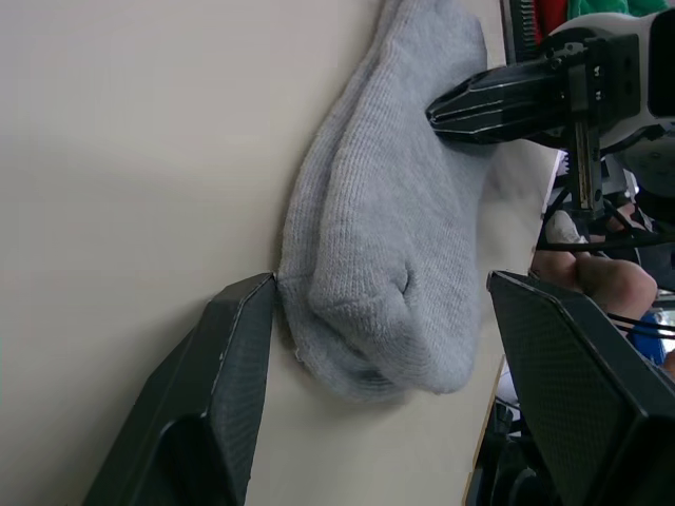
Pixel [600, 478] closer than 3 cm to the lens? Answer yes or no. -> No.
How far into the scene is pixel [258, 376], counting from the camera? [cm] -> Depth: 8.4 cm.
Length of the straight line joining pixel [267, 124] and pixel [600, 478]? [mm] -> The distance is about 95 mm.
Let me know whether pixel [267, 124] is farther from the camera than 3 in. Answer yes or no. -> Yes.
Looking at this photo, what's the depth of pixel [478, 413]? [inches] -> Close to 7.0 in.
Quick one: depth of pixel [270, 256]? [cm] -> The depth is 9.7 cm.
